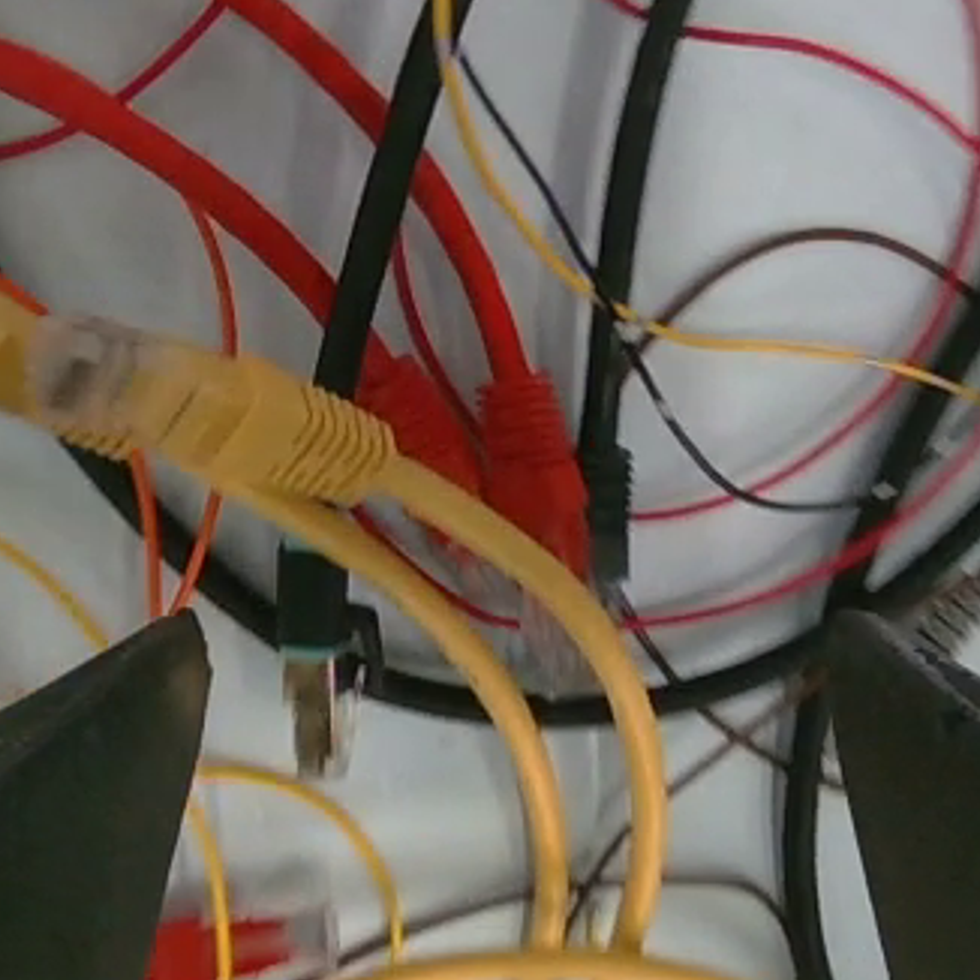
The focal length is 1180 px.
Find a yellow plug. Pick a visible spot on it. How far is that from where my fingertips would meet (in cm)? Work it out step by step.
Where the fingertips would meet: pixel (513, 644), depth ≈ 14.9 cm
Yellow plug: pixel (118, 389), depth ≈ 12.6 cm
Ahead = object depth − fingertip depth = 12.6 − 14.9 = -2.3 cm
Right of the fingertips ≈ -4.2 cm
Down from the fingertips ≈ -3.0 cm
Distance = √(ahead² + right² + down²) = √((-2.3)² + (-4.2)² + (-3.0)²) = 5.7 cm
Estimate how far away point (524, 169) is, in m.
0.181
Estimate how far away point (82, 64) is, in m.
0.163
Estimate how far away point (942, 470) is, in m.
0.215
